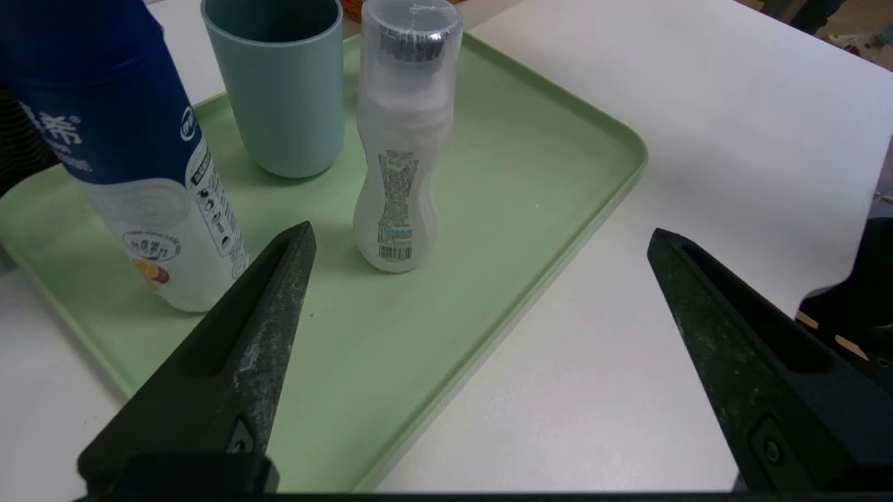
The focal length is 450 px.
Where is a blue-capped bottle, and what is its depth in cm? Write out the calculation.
Position in the image: (132, 161)
Endpoints: (74, 177), (186, 94)
Size in the image = √((186 - 74)² + (177 - 94)²) = 139 px
Real size ≈ 4.9 cm
Depth = focal length × real size / size in the image = 450 × 4.9 / 139 = 15.9 cm
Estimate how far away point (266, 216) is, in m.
0.288
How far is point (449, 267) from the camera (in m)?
0.284
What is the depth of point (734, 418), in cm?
8.8
